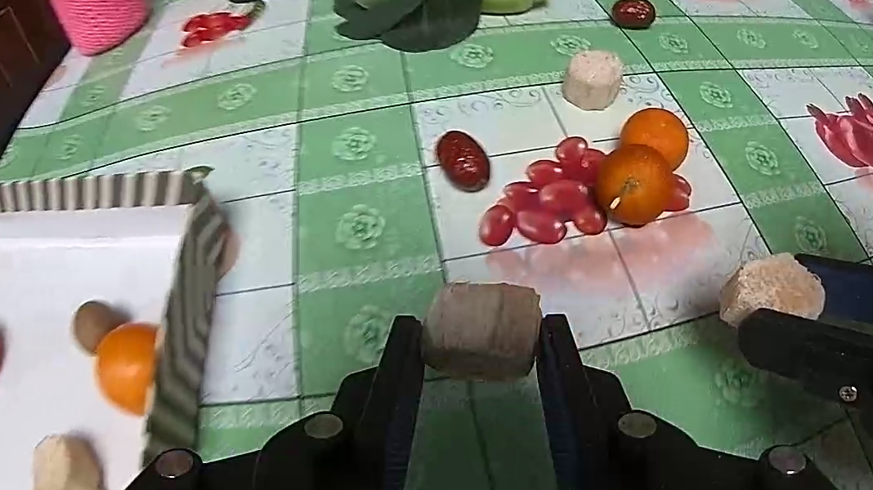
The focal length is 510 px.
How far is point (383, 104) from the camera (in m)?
0.247
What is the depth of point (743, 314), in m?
0.127
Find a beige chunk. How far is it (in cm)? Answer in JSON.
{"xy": [482, 329], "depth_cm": 10.5}
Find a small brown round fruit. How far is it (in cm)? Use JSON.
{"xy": [96, 318], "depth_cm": 14.5}
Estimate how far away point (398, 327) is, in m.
0.109
